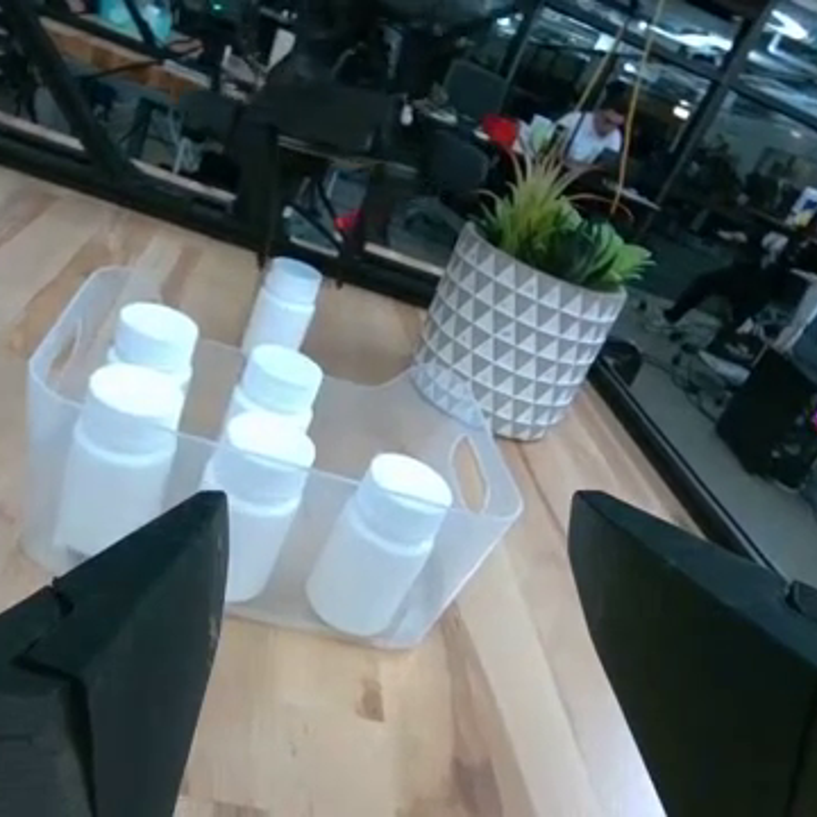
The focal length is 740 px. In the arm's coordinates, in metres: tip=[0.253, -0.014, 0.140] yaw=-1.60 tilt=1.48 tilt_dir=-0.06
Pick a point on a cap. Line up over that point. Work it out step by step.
Cap: at (405, 495)
Where the gripper would land: below the image
Offset right in the image ≈ 0.038 m
Offset up in the image ≈ 0.144 m
Image right, in the arm's axes = (cos(yaw), sin(yaw)) = (cos(-1.60), sin(-1.60)) = (-0.029, -1.000)
Image up, in the arm's axes = (-sin(yaw), cos(yaw)) = (1.000, -0.029)
Move = offset right × image right + offset up × image up = 0.038 × (-0.029, -1.000) + 0.144 × (1.000, -0.029) = (0.143, -0.042) m
Target = tip + move = (0.253, -0.014) + (0.143, -0.042) = (0.396, -0.056) m
Length of the move = √(0.143² + (-0.042)²) = 0.149 m
Already lined up (within 0.02 m)? 0.149 ≥ 0.02, so no
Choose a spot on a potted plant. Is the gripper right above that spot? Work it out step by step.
Potted plant: at (525, 307)
Where the gripper would land: below the image
Offset right in the image ≈ 0.136 m
Offset up in the image ≈ 0.394 m
Image right, in the arm's axes = (cos(yaw), sin(yaw)) = (cos(-1.60), sin(-1.60)) = (-0.029, -1.000)
Image up, in the arm's axes = (-sin(yaw), cos(yaw)) = (1.000, -0.029)
Move = offset right × image right + offset up × image up = 0.136 × (-0.029, -1.000) + 0.394 × (1.000, -0.029) = (0.390, -0.147) m
Target = tip + move = (0.253, -0.014) + (0.390, -0.147) = (0.643, -0.161) m
Length of the move = √(0.390² + (-0.147)²) = 0.417 m
Lined up (within 0.02 m)? 0.417 ≥ 0.02, so no
